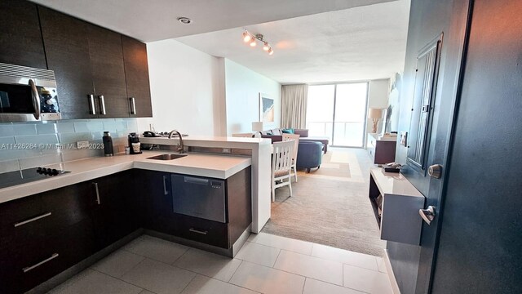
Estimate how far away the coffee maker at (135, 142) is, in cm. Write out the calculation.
Opposite edges: (133, 132), (135, 154)
Actual size ~ 25.1 cm
Size in pixels = sqrt((135 - 133)**2 + (154 - 132)**2) = 22 px
Focal length ~ 200 px
Distance from the camera = focal length * actual size / size in pixels = 200 * 25.1 / 22 = 228.2 cm
